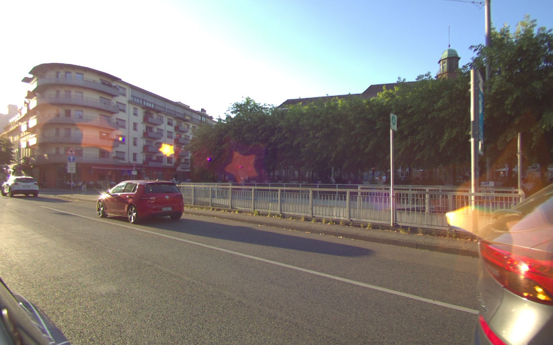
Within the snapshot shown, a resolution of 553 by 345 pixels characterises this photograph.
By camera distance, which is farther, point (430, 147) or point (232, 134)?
point (232, 134)

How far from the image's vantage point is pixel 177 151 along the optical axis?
217ft

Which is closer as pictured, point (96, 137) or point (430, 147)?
point (430, 147)

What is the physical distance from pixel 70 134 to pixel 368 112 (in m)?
44.1

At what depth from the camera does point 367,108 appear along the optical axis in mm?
20456

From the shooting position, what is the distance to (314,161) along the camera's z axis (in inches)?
904

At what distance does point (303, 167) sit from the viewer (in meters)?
23.1

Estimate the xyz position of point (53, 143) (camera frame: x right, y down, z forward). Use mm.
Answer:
(-32601, -4144, 42571)

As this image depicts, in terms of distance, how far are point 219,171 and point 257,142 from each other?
498 cm

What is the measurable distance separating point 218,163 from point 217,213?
52.9 feet

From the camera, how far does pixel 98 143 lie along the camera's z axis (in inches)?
1793

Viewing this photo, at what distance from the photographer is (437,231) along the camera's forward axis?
10839 millimetres

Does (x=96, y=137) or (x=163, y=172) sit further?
(x=163, y=172)

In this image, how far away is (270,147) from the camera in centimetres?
2728

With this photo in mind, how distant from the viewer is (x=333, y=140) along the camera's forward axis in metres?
21.6

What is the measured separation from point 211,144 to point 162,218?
66.3ft

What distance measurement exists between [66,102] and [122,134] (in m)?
10.2

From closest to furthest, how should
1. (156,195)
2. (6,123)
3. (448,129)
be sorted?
(156,195) < (448,129) < (6,123)

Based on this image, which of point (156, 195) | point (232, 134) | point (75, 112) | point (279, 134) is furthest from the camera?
point (75, 112)

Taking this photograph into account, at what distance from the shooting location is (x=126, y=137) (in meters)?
52.8

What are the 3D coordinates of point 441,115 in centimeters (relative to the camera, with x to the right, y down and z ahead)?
(858, -291, 1542)

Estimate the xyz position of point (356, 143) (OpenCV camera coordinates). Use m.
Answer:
(5.62, -1.97, 20.90)

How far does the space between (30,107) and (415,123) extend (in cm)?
5604
